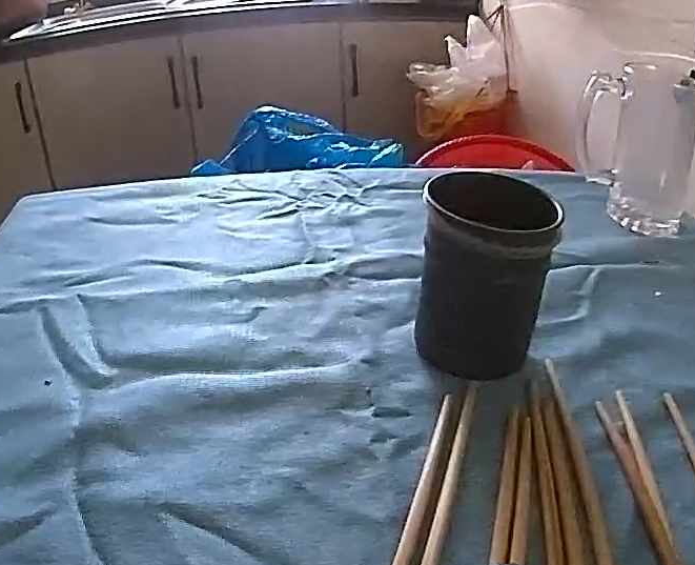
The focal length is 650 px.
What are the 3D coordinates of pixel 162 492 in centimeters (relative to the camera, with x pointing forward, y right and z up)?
(29.6, -8.9, -10.3)

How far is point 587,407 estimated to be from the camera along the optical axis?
370 millimetres

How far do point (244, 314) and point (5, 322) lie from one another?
0.576ft

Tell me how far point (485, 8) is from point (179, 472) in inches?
56.01

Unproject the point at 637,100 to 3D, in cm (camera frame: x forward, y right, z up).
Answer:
(54.7, 27.6, 17.4)

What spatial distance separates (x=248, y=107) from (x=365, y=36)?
33.0cm

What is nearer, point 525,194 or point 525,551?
point 525,551

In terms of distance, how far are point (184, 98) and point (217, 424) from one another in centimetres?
127.0

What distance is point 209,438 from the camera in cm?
33.2

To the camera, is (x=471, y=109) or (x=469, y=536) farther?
(x=471, y=109)

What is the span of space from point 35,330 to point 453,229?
0.286 metres

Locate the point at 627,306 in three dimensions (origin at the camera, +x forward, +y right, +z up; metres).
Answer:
(0.470, 0.218, -0.011)

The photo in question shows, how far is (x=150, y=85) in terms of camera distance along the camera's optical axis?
56.45 inches

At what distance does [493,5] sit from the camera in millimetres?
1385

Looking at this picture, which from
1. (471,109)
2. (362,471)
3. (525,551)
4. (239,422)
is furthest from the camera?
(471,109)

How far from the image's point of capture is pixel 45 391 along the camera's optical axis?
0.357 m

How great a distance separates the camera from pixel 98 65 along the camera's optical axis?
1.382 metres

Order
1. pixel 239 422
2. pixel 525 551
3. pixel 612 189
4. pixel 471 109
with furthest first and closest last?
pixel 471 109, pixel 612 189, pixel 239 422, pixel 525 551

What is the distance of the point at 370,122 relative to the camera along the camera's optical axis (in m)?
1.569

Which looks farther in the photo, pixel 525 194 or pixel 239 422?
pixel 525 194

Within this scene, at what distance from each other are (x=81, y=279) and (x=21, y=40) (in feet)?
3.914

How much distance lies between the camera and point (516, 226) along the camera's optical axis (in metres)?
0.392

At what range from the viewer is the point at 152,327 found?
41.9cm
